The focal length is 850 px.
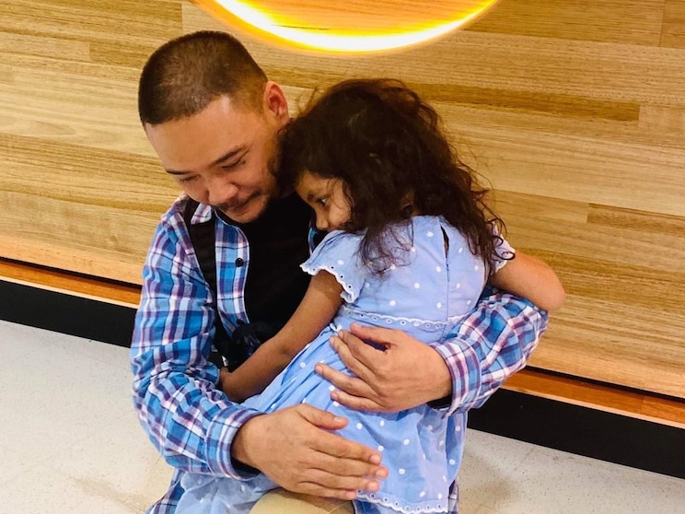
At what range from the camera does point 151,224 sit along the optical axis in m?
2.27

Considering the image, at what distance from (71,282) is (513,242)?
1320mm

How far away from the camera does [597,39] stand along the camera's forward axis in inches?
62.7

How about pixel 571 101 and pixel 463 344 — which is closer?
pixel 463 344

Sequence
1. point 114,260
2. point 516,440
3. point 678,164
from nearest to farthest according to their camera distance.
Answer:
point 678,164
point 516,440
point 114,260

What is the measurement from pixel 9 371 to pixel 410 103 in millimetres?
1590

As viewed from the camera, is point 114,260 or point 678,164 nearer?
point 678,164

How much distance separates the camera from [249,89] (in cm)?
115

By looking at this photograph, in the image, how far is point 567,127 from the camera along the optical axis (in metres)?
1.69

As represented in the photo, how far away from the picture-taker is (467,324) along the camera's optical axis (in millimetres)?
1154

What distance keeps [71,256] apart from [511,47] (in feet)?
4.77

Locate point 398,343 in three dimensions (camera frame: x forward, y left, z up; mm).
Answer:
(1079, -71, -110)

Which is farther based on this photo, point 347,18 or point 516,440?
point 516,440

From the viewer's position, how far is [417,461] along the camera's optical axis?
108cm

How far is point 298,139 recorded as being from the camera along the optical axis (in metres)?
1.13

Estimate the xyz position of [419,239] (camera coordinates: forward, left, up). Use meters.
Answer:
(1.11, -0.10, 0.02)

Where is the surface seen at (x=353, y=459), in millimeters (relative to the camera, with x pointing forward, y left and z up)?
(1032, -13, -247)

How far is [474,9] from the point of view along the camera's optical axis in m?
1.06

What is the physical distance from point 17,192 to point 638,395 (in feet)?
5.81

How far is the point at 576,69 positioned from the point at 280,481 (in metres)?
1.02

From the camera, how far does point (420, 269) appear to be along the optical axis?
1.10 meters

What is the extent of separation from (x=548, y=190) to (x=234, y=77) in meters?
0.87

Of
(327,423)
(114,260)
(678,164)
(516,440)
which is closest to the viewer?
(327,423)
